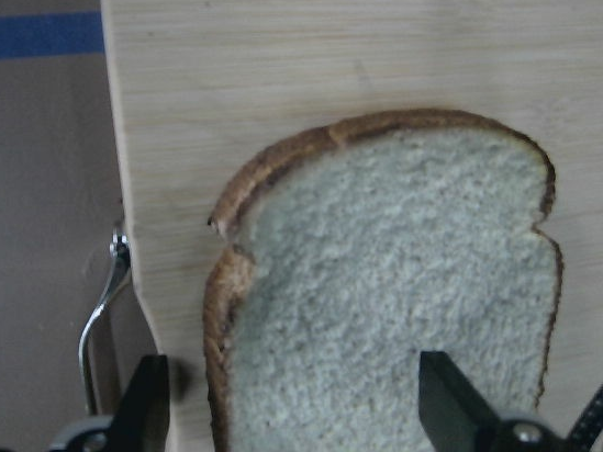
L/R offset to the bread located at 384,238 from the tips?
a: left: 2 cm b: right: 2 cm
b
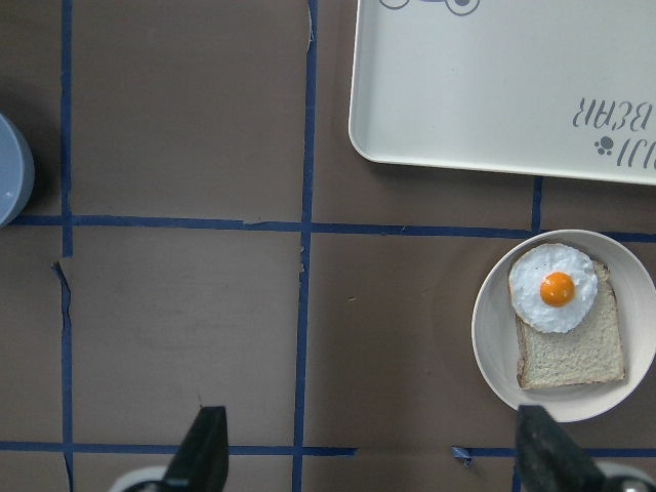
L/R offset to the bread from the tips?
a: right: 25 cm b: left: 25 cm
a
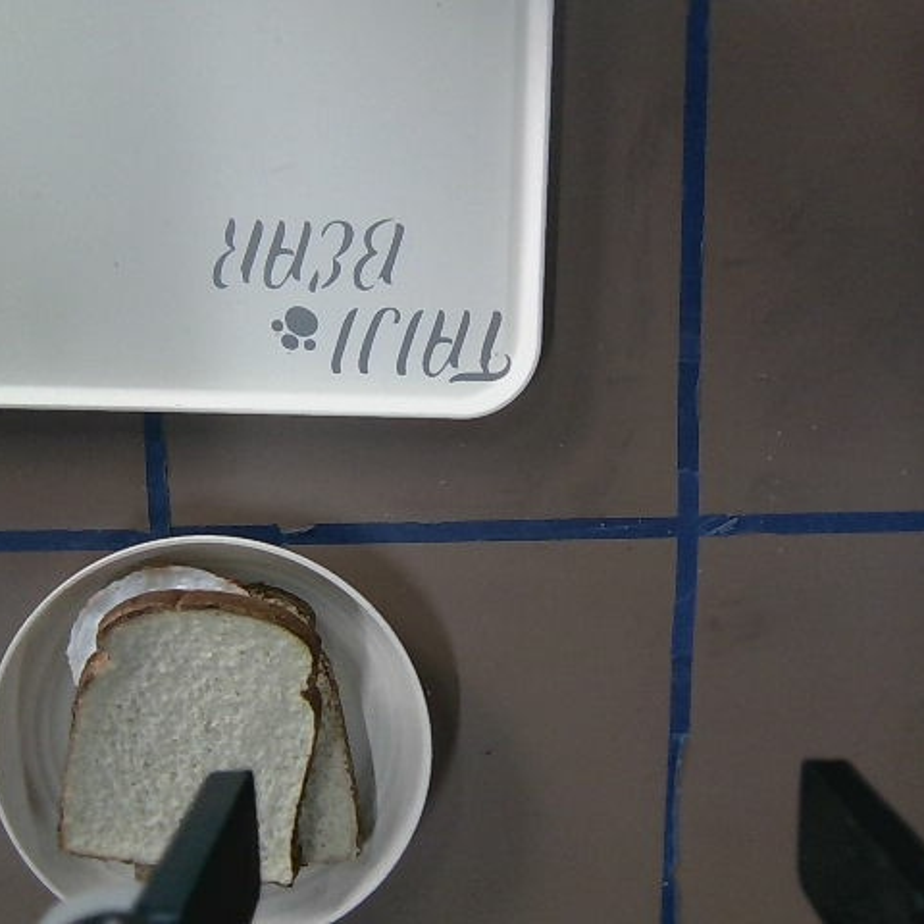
L/R offset to the bread located at 228,701 from the tips?
a: left: 11 cm b: right: 11 cm
a
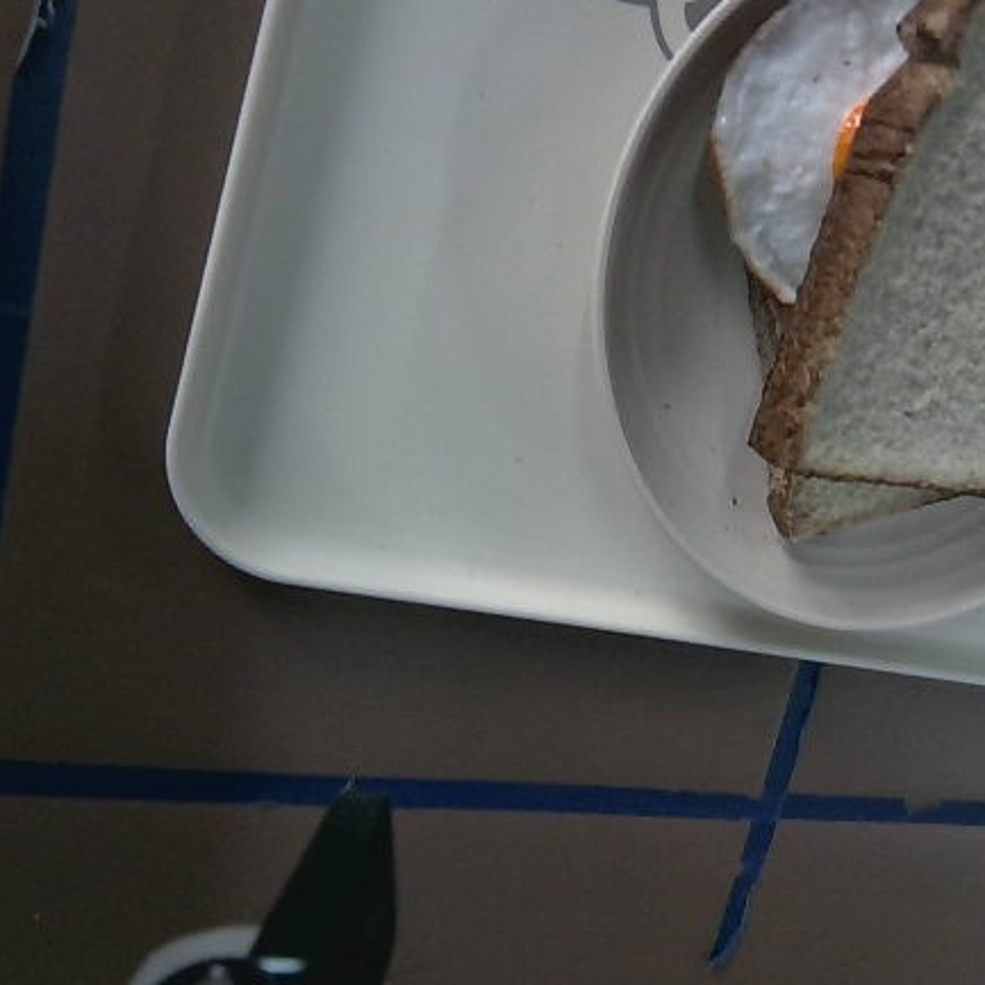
L/R offset to the bread located at 983,228 from the tips?
a: left: 8 cm b: right: 8 cm
b
